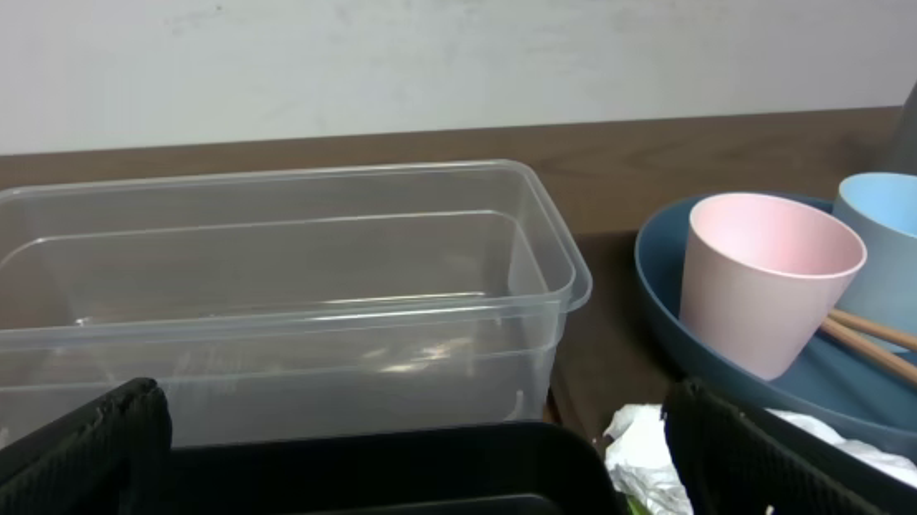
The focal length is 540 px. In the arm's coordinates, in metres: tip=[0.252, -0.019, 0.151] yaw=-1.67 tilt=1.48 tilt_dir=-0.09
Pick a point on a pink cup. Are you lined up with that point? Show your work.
Pink cup: pixel (777, 257)
Where the gripper would land if lowered vertically: below the picture
Gap right in the picture ≈ 0.198 m
Gap up in the picture ≈ 0.175 m
Picture right, in the arm's axes = (cos(yaw), sin(yaw)) = (cos(-1.67), sin(-1.67)) = (-0.099, -0.995)
Picture up, in the arm's axes = (-sin(yaw), cos(yaw)) = (0.995, -0.099)
Move = gap right × picture right + gap up × picture up = 0.198 × (-0.099, -0.995) + 0.175 × (0.995, -0.099) = (0.155, -0.214) m
Goal = tip + move = (0.252, -0.019) + (0.155, -0.214) = (0.407, -0.233) m
Length of the move = √(0.155² + (-0.214)²) = 0.264 m
Lined up (within 0.02 m)? 0.264 ≥ 0.02, so no
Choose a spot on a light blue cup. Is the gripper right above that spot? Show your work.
Light blue cup: pixel (886, 206)
Where the gripper would land if lowered vertically: below the picture
Gap right in the picture ≈ 0.272 m
Gap up in the picture ≈ 0.205 m
Picture right, in the arm's axes = (cos(yaw), sin(yaw)) = (cos(-1.67), sin(-1.67)) = (-0.099, -0.995)
Picture up, in the arm's axes = (-sin(yaw), cos(yaw)) = (0.995, -0.099)
Move = gap right × picture right + gap up × picture up = 0.272 × (-0.099, -0.995) + 0.205 × (0.995, -0.099) = (0.177, -0.291) m
Goal = tip + move = (0.252, -0.019) + (0.177, -0.291) = (0.429, -0.310) m
Length of the move = √(0.177² + (-0.291)²) = 0.341 m
Lined up (within 0.02 m)? 0.341 ≥ 0.02, so no
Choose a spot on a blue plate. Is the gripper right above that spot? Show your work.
Blue plate: pixel (835, 388)
Where the gripper would land if lowered vertically: below the picture
Gap right in the picture ≈ 0.226 m
Gap up in the picture ≈ 0.135 m
Picture right, in the arm's axes = (cos(yaw), sin(yaw)) = (cos(-1.67), sin(-1.67)) = (-0.099, -0.995)
Picture up, in the arm's axes = (-sin(yaw), cos(yaw)) = (0.995, -0.099)
Move = gap right × picture right + gap up × picture up = 0.226 × (-0.099, -0.995) + 0.135 × (0.995, -0.099) = (0.112, -0.238) m
Goal = tip + move = (0.252, -0.019) + (0.112, -0.238) = (0.364, -0.257) m
Length of the move = √(0.112² + (-0.238)²) = 0.263 m
Lined up (within 0.02 m)? 0.263 ≥ 0.02, so no
